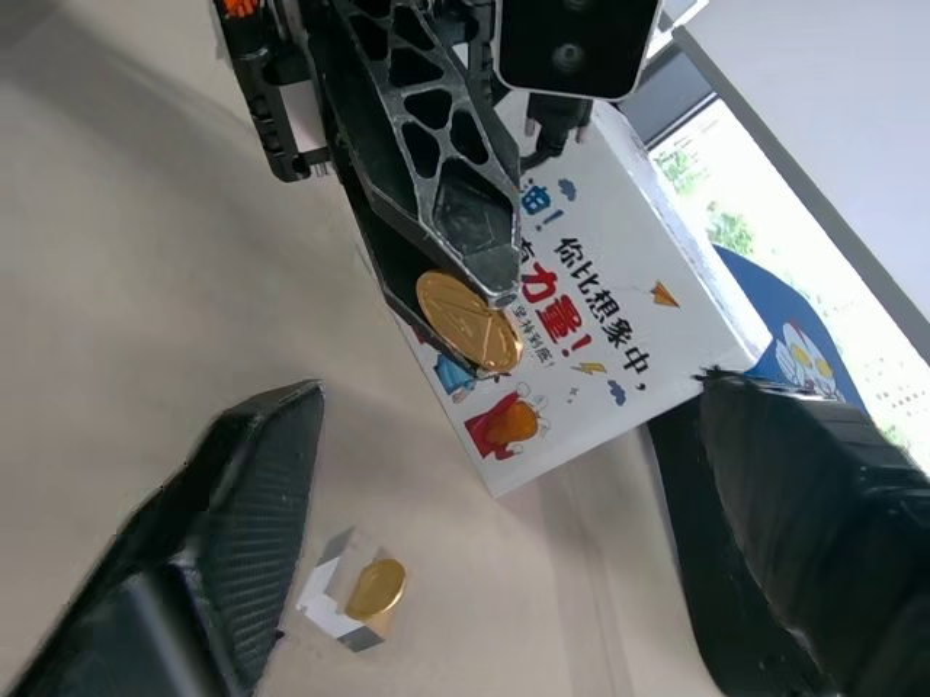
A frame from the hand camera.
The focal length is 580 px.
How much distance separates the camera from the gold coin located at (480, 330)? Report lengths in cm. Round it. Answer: 10 cm
